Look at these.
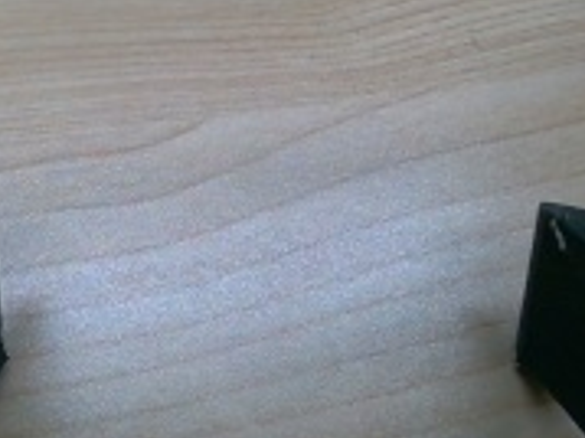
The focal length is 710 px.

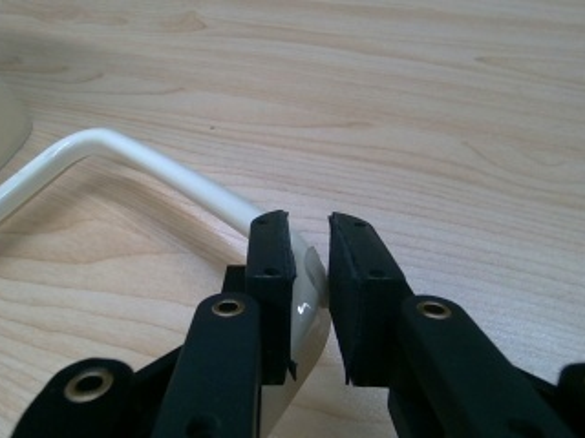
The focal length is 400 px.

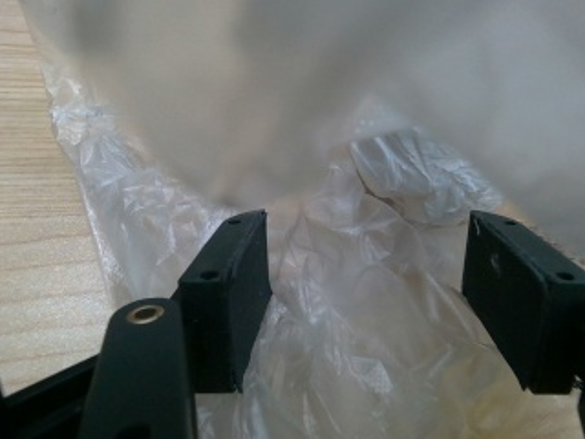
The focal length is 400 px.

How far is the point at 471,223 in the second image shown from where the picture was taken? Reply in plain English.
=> The point at 471,223 in the second image shown lies at roughly 6.5 in from the camera.
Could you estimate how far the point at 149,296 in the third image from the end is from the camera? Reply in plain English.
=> The camera sees the point at 149,296 in the third image from the end at a depth of 4.2 in.
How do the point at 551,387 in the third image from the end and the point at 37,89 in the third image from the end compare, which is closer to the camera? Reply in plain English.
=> The point at 551,387 in the third image from the end and the point at 37,89 in the third image from the end differ in depth, and the closer of them is the point at 551,387 in the third image from the end.
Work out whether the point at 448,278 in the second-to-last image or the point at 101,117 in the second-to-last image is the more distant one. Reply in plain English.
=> Of the point at 448,278 in the second-to-last image and the point at 101,117 in the second-to-last image, the one farther from the camera is the point at 101,117 in the second-to-last image.
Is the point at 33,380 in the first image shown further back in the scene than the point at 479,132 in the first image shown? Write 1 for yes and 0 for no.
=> 0
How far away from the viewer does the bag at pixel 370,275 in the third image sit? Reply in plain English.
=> The camera is separated from the bag at pixel 370,275 in the third image by 3.8 in.
